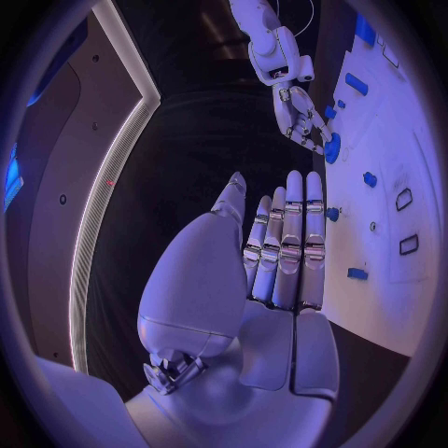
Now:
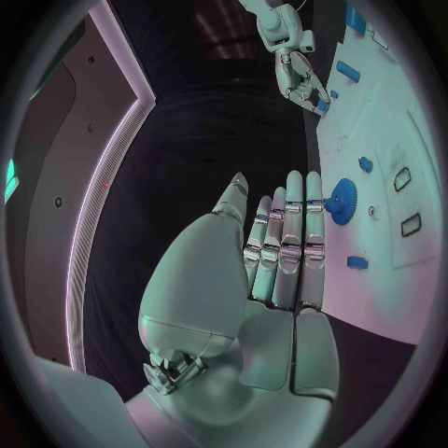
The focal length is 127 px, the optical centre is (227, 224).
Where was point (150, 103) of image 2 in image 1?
[155, 101]
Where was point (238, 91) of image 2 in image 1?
[243, 92]
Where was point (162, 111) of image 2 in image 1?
[167, 110]
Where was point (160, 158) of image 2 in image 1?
[164, 157]
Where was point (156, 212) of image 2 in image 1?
[160, 211]
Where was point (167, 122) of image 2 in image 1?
[172, 122]
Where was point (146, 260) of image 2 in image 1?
[149, 259]
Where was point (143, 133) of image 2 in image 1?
[147, 132]
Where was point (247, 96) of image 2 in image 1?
[253, 97]
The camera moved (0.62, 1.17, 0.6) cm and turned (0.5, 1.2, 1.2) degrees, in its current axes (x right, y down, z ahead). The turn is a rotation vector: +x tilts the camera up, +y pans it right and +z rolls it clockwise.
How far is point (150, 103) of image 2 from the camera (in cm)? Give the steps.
Same point in image 1: (155, 101)
Lens distortion: too large to triangulate
Estimated depth ~ 94.0 cm
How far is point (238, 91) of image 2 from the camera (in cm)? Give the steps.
Same point in image 1: (243, 92)
Lens distortion: too large to triangulate
Estimated depth ~ 78.5 cm
